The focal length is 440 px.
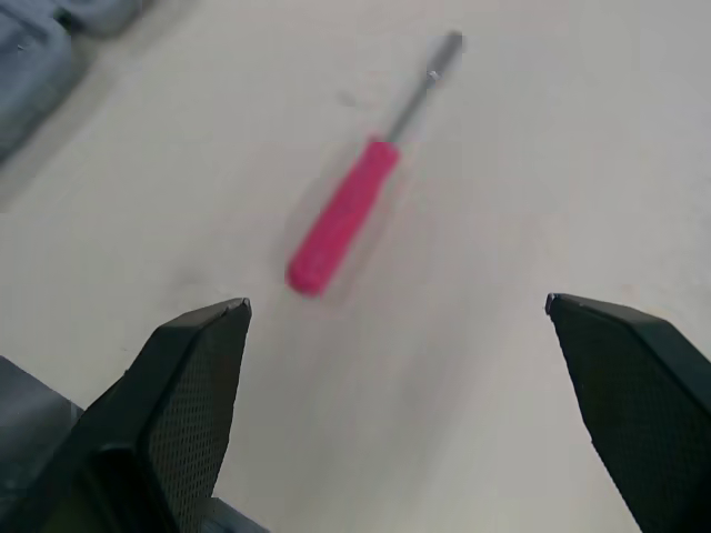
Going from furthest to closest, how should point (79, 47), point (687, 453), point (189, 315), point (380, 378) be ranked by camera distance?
point (79, 47)
point (380, 378)
point (189, 315)
point (687, 453)

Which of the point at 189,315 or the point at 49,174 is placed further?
the point at 49,174

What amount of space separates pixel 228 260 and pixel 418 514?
143 mm

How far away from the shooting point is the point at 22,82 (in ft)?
0.700

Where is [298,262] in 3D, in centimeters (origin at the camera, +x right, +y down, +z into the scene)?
(-2.7, -0.3, 20.2)

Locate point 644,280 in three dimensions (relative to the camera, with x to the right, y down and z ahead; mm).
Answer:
(144, 6, 219)

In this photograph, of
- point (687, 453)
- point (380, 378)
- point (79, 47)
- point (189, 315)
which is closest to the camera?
point (687, 453)

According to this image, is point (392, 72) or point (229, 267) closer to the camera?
point (229, 267)

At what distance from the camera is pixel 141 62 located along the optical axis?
23.8cm

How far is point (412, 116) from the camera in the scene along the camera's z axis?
0.239 meters

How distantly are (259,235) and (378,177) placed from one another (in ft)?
0.215

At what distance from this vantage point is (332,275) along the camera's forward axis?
215mm

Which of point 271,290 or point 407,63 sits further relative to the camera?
point 407,63

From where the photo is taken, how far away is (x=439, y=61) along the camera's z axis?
249mm

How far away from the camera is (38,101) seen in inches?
8.43

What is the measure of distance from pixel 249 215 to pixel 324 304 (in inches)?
2.34

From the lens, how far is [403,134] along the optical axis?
23.6 cm

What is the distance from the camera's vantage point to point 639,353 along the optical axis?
69 mm

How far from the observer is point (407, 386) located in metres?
0.199

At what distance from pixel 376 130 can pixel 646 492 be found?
203 millimetres

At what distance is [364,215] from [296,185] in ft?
0.139

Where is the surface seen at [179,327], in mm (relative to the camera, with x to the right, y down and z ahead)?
(-31, 10, 76)

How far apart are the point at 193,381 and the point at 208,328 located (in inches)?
0.47
